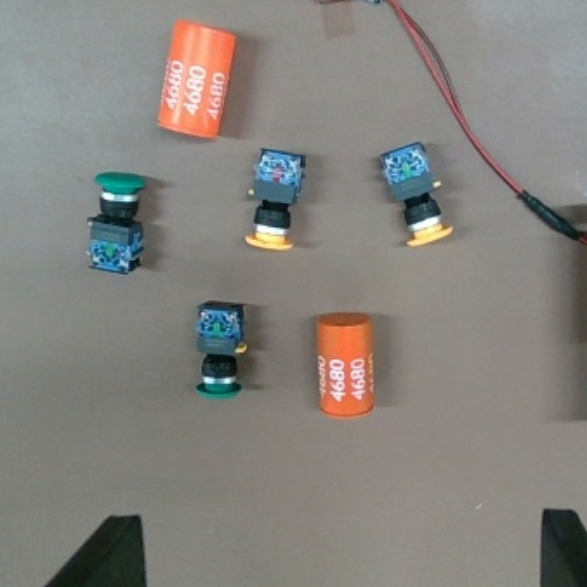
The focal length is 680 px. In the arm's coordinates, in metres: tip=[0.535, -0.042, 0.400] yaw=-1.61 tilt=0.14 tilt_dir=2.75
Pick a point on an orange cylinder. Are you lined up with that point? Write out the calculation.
Orange cylinder: pixel (346, 386)
Spot straight below the gripper: (400, 239)
Offset right in the picture ~ -0.045 m
Offset up in the picture ~ -0.112 m
Picture right, in the arm's axes = (cos(yaw), sin(yaw)) = (cos(-1.61), sin(-1.61)) = (-0.039, -0.999)
Picture up, in the arm's axes = (-sin(yaw), cos(yaw)) = (0.999, -0.039)
Move = offset right * picture right + offset up * picture up = -0.045 * (-0.039, -0.999) + (-0.112) * (0.999, -0.039) = (-0.110, 0.049) m
New position = tip + move = (0.535, -0.042) + (-0.110, 0.049) = (0.425, 0.007) m
Distance to move = sqrt((-0.110)**2 + 0.049**2) = 0.120 m
Lined up (within 0.02 m)? 0.120 >= 0.02, so no
